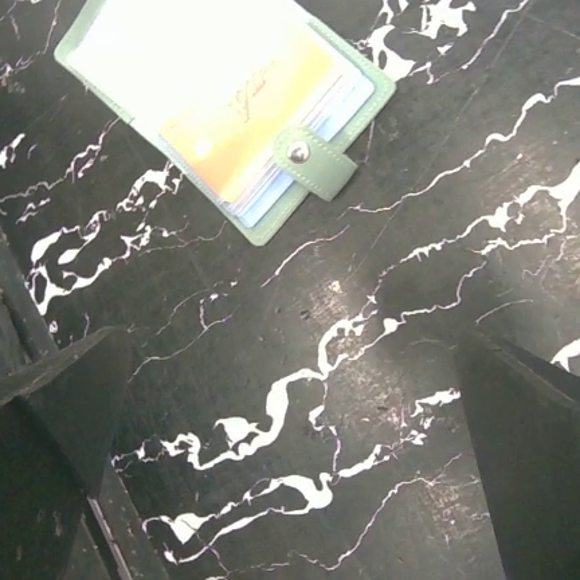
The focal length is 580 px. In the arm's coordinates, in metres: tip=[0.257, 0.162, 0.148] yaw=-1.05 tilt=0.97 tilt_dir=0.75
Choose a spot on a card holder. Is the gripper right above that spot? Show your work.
Card holder: pixel (308, 156)
Going straight down, the gripper lands at: (382, 319)
Error right in the image ≈ -0.026 m
Error up in the image ≈ 0.073 m
Image right, in the arm's axes = (cos(yaw), sin(yaw)) = (cos(-1.05), sin(-1.05)) = (0.498, -0.867)
Image up, in the arm's axes = (-sin(yaw), cos(yaw)) = (0.867, 0.498)
Move = error right · image right + error up · image up = -0.026 · (0.498, -0.867) + 0.073 · (0.867, 0.498) = (0.050, 0.059) m
Target = tip + move = (0.257, 0.162) + (0.050, 0.059) = (0.307, 0.221) m
Distance to move = √(0.050² + 0.059²) = 0.077 m
Lined up (within 0.02 m)? 0.077 ≥ 0.02, so no
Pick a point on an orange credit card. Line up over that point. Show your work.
Orange credit card: pixel (220, 133)
Going straight down, the gripper lands at: (382, 319)
Error right in the image ≈ -0.077 m
Error up in the image ≈ 0.093 m
Image right, in the arm's axes = (cos(yaw), sin(yaw)) = (cos(-1.05), sin(-1.05)) = (0.498, -0.867)
Image up, in the arm's axes = (-sin(yaw), cos(yaw)) = (0.867, 0.498)
Move = error right · image right + error up · image up = -0.077 · (0.498, -0.867) + 0.093 · (0.867, 0.498) = (0.042, 0.113) m
Target = tip + move = (0.257, 0.162) + (0.042, 0.113) = (0.299, 0.275) m
Distance to move = √(0.042² + 0.113²) = 0.121 m
Lined up to begin with (within 0.02 m)? 0.121 ≥ 0.02, so no
